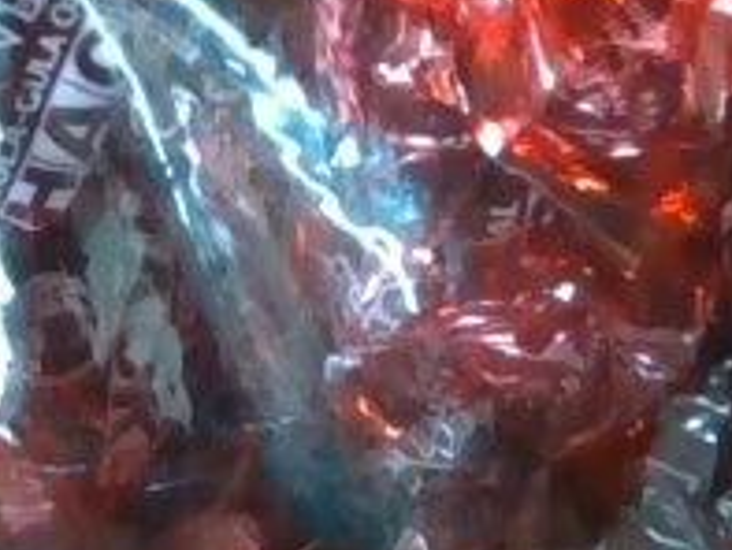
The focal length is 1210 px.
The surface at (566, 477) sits 90 mm from the camera.
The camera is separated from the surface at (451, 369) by 89 mm.
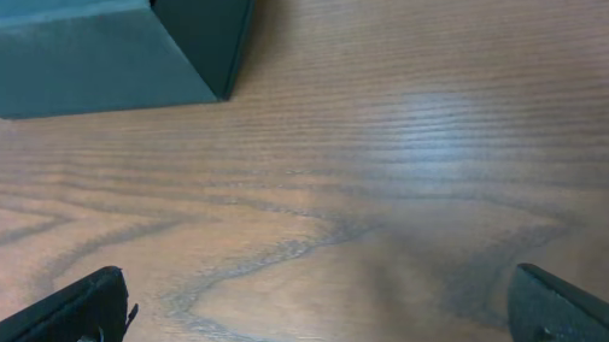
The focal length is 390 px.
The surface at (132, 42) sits 214 mm from the camera.
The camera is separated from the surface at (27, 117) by 306 mm.
